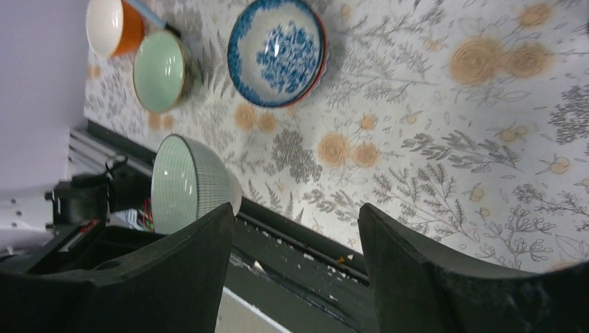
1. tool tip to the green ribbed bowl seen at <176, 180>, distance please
7.0 inches from the fingertips.
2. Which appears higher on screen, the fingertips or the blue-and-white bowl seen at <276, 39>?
In the photo, the blue-and-white bowl seen at <276, 39> appears higher than the fingertips.
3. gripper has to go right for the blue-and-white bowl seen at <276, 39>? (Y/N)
N
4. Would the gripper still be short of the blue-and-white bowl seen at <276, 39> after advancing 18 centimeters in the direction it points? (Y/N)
Y
